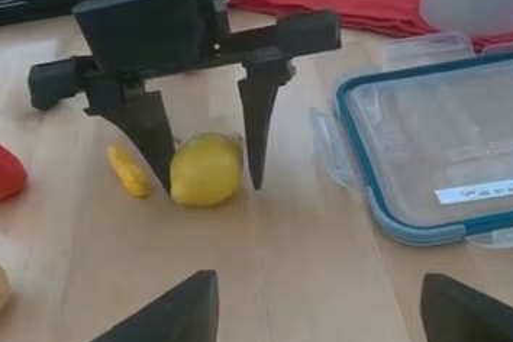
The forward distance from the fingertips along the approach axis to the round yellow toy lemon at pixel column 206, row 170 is 18.6 centimeters.
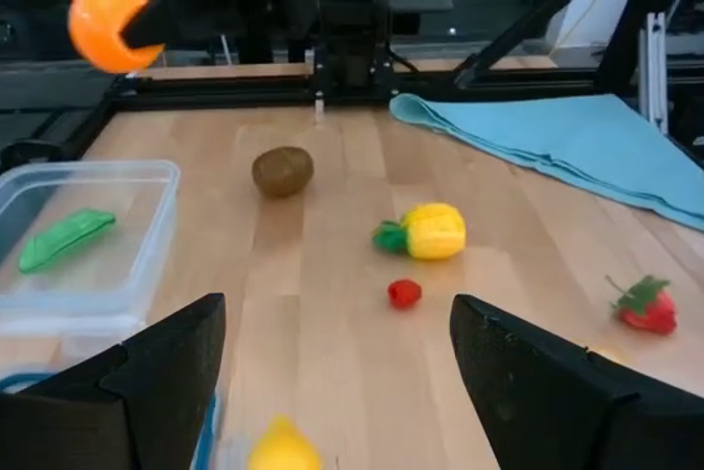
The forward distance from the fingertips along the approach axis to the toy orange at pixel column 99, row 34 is 18.6 centimeters.
